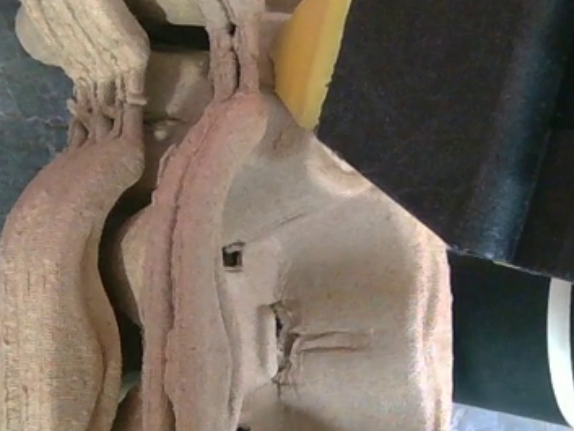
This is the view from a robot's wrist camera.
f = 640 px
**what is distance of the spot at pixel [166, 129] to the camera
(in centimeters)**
It's 14.4 centimeters away.

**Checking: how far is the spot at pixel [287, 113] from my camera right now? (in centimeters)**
Looks like 12.3 centimeters.

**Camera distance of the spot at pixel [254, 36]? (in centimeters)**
11.9 centimeters, roughly.

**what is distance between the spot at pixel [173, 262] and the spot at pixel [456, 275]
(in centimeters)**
Straight line: 18.1 centimeters.

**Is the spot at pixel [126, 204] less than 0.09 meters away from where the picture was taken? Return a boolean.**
False

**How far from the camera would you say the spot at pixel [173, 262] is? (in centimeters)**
Roughly 10.0 centimeters.

